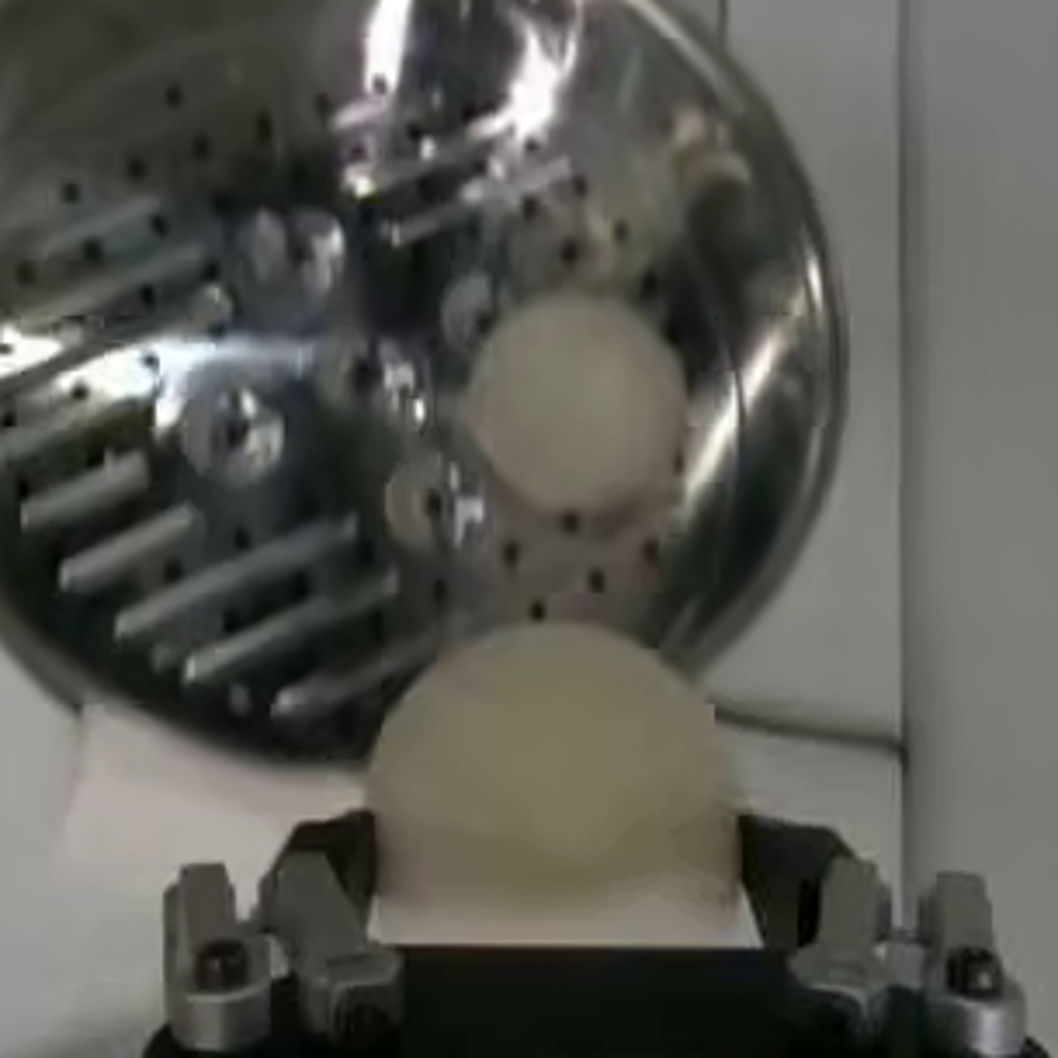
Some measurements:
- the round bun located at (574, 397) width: 7.0 centimeters
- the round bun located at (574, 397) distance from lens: 36.8 centimeters
